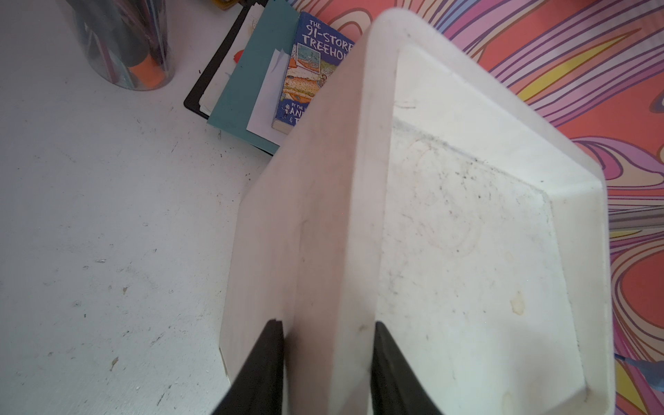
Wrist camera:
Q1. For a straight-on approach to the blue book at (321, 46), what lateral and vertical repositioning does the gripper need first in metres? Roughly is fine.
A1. 0.02 left, then 0.13 up

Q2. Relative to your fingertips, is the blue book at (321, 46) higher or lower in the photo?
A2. higher

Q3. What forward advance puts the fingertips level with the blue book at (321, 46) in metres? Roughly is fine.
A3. 0.37

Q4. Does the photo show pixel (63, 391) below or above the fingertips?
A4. below

